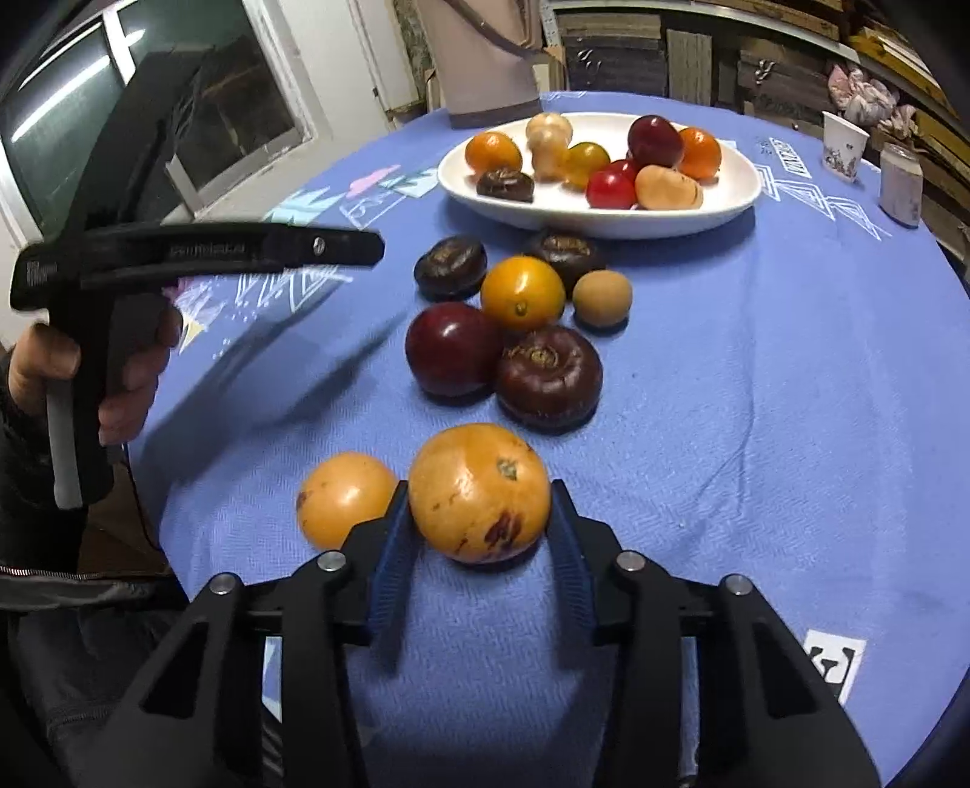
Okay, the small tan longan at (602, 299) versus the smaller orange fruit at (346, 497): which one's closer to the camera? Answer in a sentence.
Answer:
Of the small tan longan at (602, 299) and the smaller orange fruit at (346, 497), the shallower in depth is the smaller orange fruit.
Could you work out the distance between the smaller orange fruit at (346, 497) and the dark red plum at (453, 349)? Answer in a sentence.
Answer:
The distance separating the smaller orange fruit at (346, 497) and the dark red plum at (453, 349) is roughly 2.6 inches.
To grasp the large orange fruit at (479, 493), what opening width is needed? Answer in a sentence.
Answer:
The width across the large orange fruit at (479, 493) works out to 1.6 inches.
